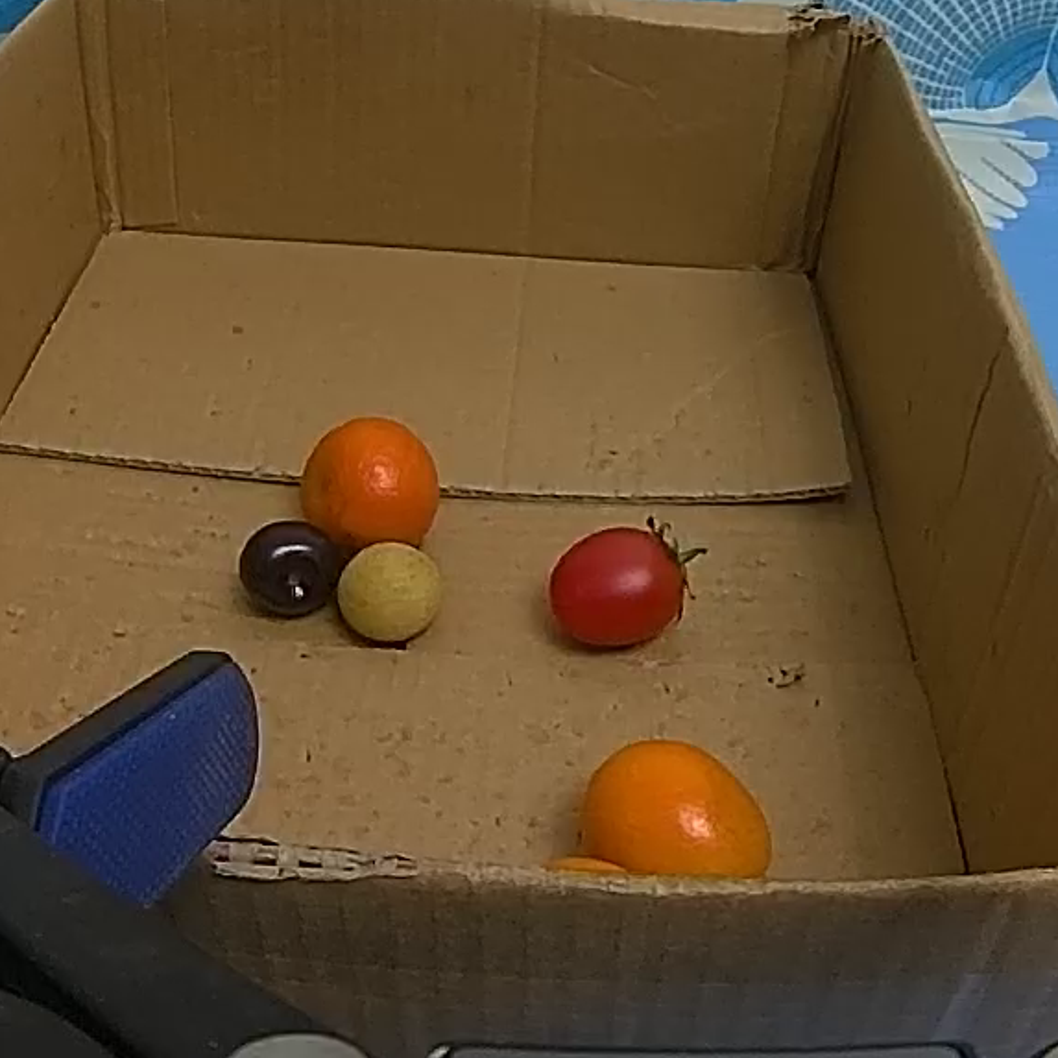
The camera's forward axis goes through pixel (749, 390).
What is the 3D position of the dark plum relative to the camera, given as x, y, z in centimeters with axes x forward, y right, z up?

(34.5, -11.0, -5.7)

